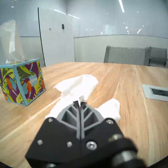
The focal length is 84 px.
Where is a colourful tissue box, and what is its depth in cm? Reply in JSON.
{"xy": [19, 82], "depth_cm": 22.2}
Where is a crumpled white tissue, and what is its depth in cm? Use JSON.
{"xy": [77, 87], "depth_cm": 15.0}
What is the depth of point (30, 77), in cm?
25.9
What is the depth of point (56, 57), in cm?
221.8
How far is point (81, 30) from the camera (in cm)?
263.0
